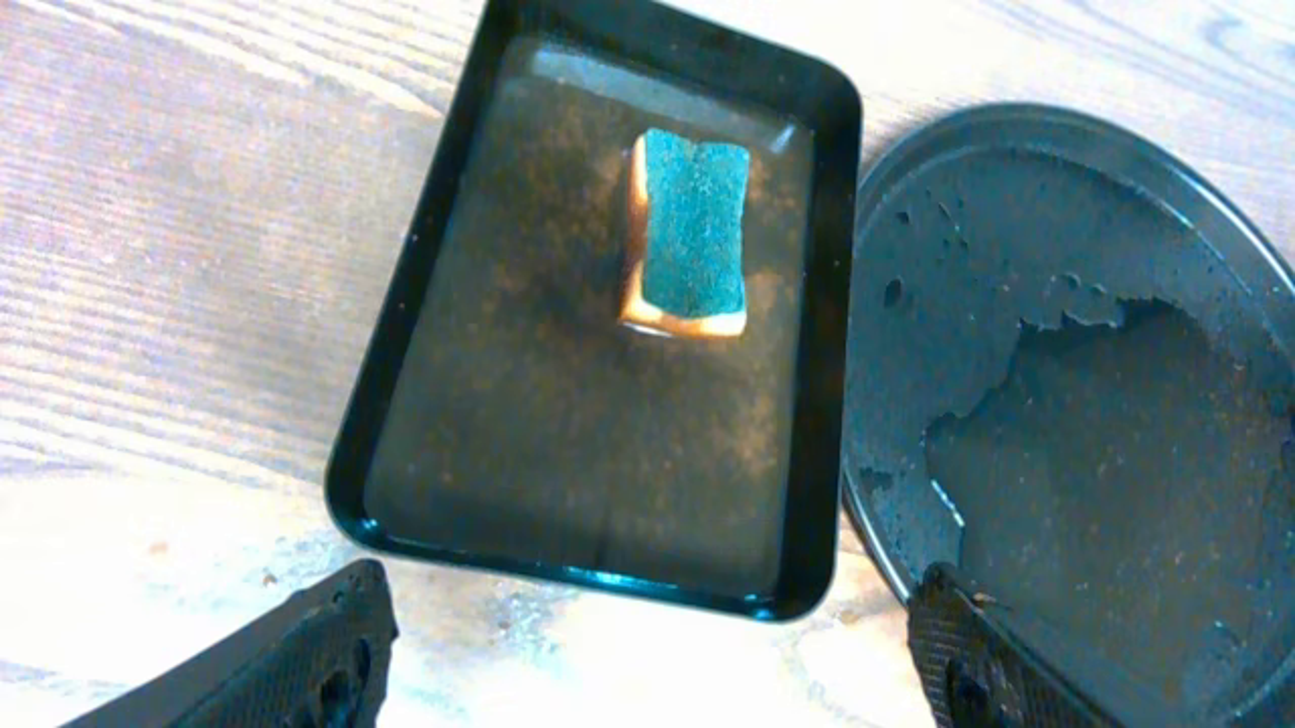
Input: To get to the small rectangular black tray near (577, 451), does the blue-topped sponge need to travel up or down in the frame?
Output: Down.
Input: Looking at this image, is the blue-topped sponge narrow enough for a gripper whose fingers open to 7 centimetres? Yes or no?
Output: Yes.
